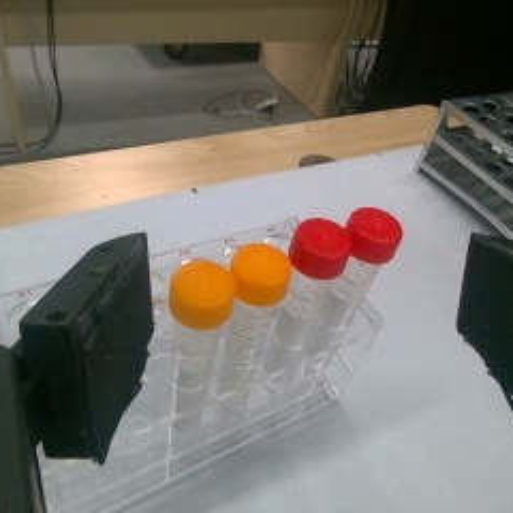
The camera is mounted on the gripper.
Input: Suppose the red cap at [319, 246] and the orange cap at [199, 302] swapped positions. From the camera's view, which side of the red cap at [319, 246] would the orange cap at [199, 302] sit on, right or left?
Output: right
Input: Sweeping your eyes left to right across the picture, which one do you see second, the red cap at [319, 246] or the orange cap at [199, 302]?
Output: the red cap
